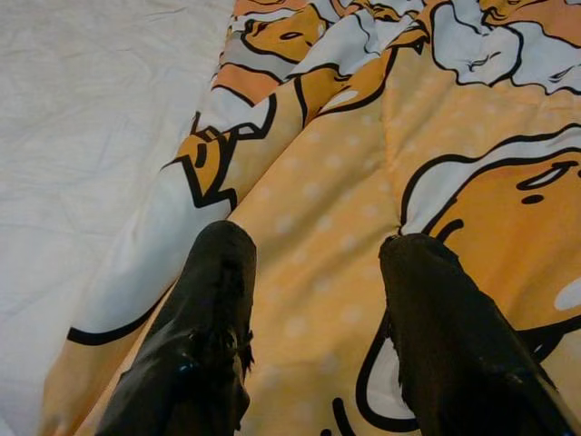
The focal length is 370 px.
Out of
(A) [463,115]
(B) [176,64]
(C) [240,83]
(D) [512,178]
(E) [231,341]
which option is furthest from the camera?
(B) [176,64]

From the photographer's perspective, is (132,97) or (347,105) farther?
(132,97)

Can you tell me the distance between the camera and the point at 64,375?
194 millimetres

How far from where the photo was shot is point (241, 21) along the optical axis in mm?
523

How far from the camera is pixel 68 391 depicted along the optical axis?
0.633 feet

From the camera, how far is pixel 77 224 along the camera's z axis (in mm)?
293

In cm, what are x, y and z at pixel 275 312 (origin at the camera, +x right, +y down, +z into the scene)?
(-0.9, 5.8, 22.0)

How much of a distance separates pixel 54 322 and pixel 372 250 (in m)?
0.212

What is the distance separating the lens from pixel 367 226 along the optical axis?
242mm

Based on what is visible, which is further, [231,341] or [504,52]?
[504,52]

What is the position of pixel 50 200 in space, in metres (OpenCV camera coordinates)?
(-0.205, -0.013, 0.315)

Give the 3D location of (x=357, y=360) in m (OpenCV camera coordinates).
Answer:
(0.037, 0.080, 0.204)

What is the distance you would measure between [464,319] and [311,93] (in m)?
0.272

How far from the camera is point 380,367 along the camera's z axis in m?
0.202

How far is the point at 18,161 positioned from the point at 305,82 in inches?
11.19

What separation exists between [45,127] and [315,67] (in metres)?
0.292

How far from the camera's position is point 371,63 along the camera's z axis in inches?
13.53

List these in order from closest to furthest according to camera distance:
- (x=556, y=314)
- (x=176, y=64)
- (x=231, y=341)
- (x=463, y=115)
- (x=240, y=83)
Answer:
(x=231, y=341), (x=556, y=314), (x=463, y=115), (x=240, y=83), (x=176, y=64)

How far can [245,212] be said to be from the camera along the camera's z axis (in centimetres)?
23.5

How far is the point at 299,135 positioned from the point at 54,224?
0.680 feet

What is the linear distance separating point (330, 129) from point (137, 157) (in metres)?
0.185

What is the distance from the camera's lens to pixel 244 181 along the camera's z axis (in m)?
0.246

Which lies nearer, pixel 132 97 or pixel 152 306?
pixel 152 306
